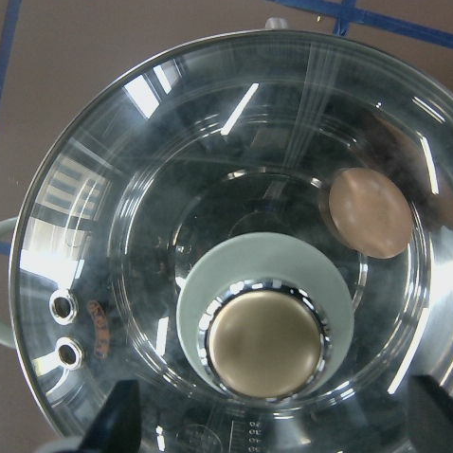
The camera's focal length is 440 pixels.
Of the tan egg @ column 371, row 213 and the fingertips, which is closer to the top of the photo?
The tan egg @ column 371, row 213.
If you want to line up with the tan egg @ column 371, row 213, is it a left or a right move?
Right.
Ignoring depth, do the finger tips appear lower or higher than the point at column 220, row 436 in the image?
Higher.
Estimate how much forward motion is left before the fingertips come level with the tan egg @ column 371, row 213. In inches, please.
3.5 inches.
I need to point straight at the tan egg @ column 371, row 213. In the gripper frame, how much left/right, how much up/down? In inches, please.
2.4 inches to the right / 2.3 inches up.
